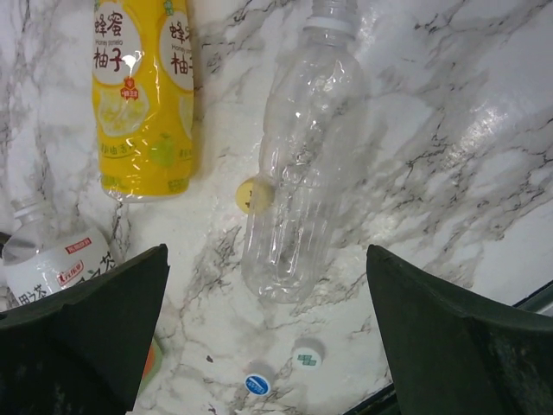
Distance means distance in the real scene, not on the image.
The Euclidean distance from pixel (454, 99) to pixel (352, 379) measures twenty-seven centimetres.
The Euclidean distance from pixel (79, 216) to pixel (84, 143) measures eight centimetres.
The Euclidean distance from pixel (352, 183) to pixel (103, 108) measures twenty centimetres.
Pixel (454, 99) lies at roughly twenty-three centimetres from the camera.
